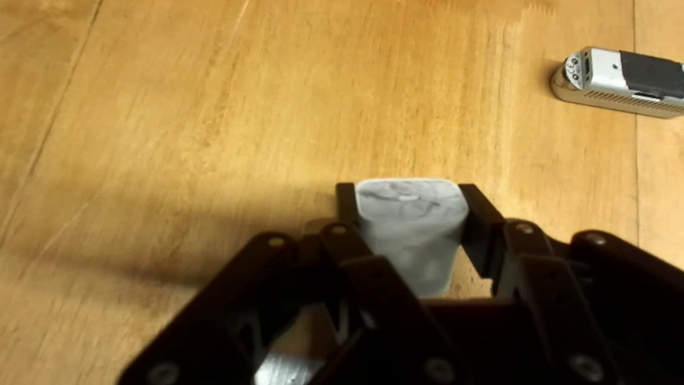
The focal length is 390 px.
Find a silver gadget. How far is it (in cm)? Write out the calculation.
Pixel: (621, 81)
Endpoints: (615, 109), (625, 51)
Size in pixels = √((625 - 615)² + (109 - 51)²) = 59 px
True size ≈ 3.1 cm
Distance = focal length · true size / size in pixels = 390 · 3.1 / 59 = 20.5 cm
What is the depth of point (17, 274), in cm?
16.5
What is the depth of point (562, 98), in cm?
22.5
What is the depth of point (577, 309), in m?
0.083
